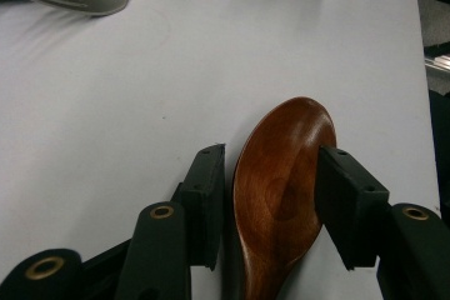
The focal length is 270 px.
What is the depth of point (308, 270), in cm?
10.3
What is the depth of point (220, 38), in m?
0.153
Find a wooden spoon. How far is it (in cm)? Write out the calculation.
Pixel: (278, 221)
Edge pixels: (234, 191), (312, 205)
Apparent size = sqrt((312 - 234)^2 + (205 - 191)^2) = 79 px
Physical size: about 2.8 cm
Depth = focal length * physical size / apparent size = 270 * 2.8 / 79 = 9.6 cm
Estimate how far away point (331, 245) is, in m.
0.109
